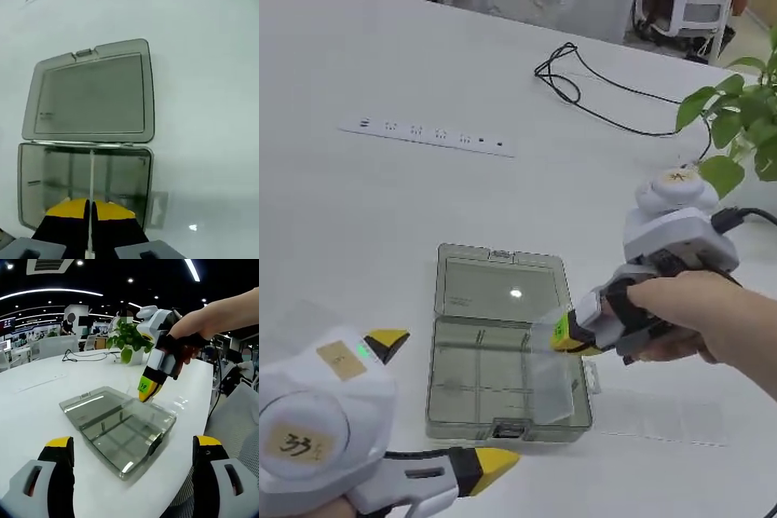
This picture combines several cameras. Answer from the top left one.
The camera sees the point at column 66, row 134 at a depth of 18.0 centimeters.
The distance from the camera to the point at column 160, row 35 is 19.9 centimeters.
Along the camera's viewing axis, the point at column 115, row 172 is 19.2 centimeters out.
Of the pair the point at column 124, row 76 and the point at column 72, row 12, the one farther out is the point at column 72, row 12.
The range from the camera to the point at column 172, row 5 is 20.0 centimeters.
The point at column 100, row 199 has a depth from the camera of 19.2 centimeters.
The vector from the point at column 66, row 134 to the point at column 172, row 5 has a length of 24.6 centimeters.
